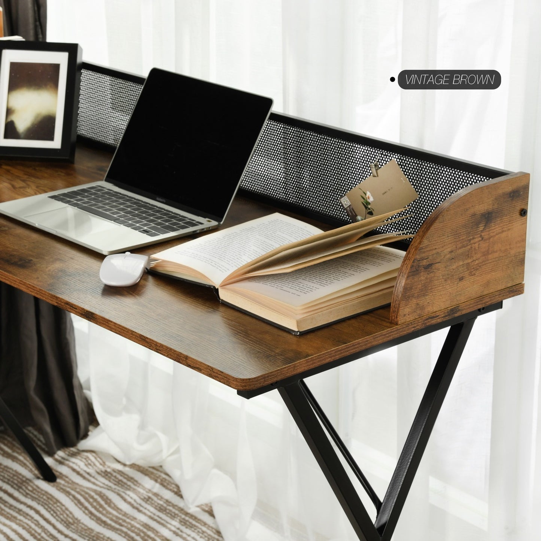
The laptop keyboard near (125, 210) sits 151.2 centimeters from the camera.
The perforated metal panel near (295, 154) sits 153.9 centimeters from the camera.
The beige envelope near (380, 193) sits 137.7 centimeters from the camera.
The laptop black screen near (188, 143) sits 153.9 centimeters from the camera.
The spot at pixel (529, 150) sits 143.2 centimeters from the camera.
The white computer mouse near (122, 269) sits 130.6 centimeters from the camera.
